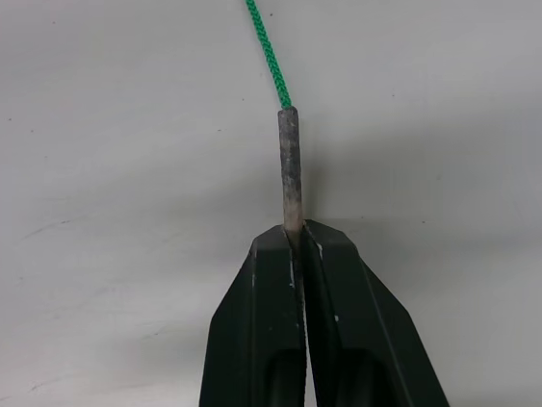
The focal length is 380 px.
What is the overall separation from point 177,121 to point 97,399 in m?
0.09

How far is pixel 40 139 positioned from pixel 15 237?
3.0 cm

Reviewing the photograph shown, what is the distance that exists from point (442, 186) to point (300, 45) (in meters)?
0.05

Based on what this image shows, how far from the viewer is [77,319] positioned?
109 millimetres

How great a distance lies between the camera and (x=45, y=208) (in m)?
0.11

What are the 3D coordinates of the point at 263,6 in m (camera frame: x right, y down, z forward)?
(-0.002, -0.051, 0.097)

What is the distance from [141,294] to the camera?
0.11m

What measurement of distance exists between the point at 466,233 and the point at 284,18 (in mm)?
72

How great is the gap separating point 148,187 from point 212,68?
0.04 m

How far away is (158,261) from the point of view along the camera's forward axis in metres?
0.10

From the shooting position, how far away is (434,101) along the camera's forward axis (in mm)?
98

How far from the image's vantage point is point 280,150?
9.5cm

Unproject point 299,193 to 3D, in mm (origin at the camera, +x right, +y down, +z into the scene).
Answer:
(7, -2, 95)

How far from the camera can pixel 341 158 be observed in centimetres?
9.7

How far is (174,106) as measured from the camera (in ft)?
0.33

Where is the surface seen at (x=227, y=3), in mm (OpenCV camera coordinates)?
(-11, -53, 99)

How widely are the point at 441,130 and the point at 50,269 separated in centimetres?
11.6

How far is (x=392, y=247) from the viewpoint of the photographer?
9.9 centimetres
